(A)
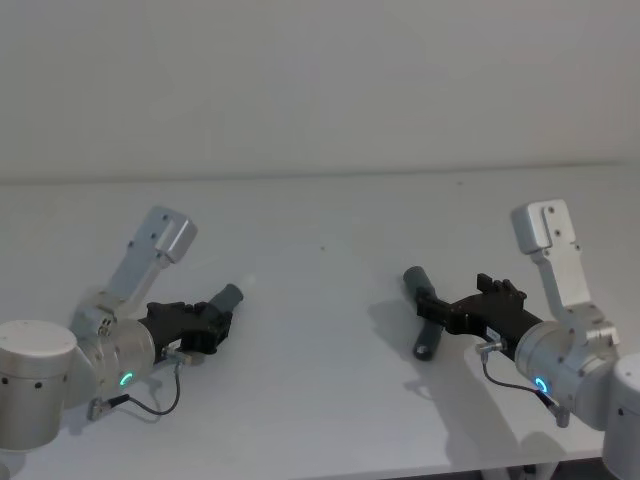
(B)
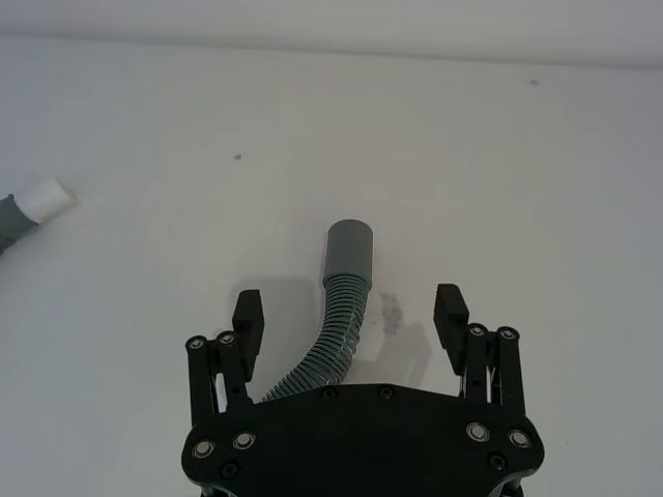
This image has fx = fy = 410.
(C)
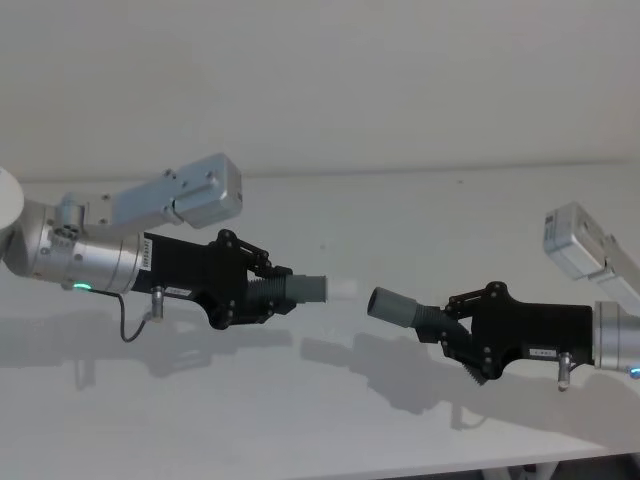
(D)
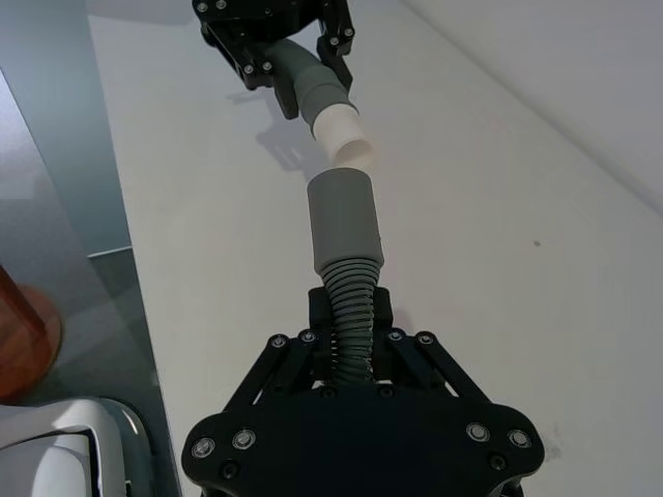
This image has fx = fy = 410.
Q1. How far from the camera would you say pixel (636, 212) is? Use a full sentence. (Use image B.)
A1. The z-distance from the camera to pixel (636, 212) is 27.0 cm.

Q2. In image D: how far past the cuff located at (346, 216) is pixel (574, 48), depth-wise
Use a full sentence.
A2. Relative to the camera, pixel (574, 48) is deeper than the cuff located at (346, 216) by 24.6 cm.

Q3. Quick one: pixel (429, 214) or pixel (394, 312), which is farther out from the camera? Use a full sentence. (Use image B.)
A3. As for pixel (394, 312) and pixel (429, 214), the farther away is pixel (429, 214).

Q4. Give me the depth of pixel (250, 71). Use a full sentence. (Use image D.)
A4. From the lens, pixel (250, 71) is about 21.4 cm away.

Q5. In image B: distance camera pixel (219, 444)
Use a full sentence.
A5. Pixel (219, 444) lies at roughly 10.2 cm from the camera.

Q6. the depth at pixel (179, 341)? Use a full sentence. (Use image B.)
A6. The estimated depth of pixel (179, 341) from the camera is 22.8 cm.

